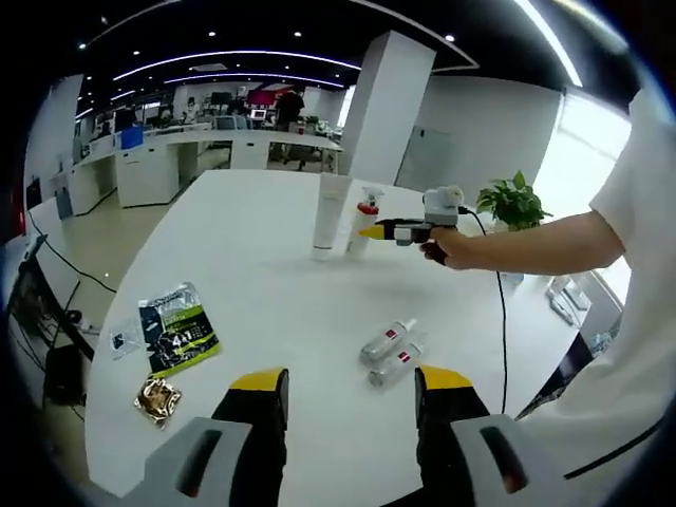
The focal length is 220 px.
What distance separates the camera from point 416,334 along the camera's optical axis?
365 mm

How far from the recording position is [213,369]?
23.1 cm

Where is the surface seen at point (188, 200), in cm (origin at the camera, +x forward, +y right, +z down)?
(56.3, -51.6, -22.1)

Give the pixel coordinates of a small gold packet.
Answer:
[156,399]

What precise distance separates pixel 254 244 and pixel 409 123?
2769mm

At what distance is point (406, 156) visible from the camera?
10.743ft

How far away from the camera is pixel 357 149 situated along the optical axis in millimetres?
2448

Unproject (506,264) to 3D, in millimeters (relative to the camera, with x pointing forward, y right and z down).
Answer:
(293, 254, -6)

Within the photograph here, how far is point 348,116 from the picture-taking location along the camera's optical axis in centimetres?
257.3

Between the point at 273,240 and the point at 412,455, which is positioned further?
the point at 273,240

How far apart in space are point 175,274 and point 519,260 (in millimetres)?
596

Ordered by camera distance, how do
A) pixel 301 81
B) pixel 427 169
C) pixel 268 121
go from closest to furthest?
1. pixel 427 169
2. pixel 268 121
3. pixel 301 81

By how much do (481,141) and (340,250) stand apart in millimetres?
2785

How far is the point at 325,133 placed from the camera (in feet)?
14.118

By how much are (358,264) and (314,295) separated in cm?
14.4

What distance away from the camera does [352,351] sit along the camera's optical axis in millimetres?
314

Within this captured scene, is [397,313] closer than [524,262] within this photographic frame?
No

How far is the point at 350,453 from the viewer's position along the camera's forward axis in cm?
19.2
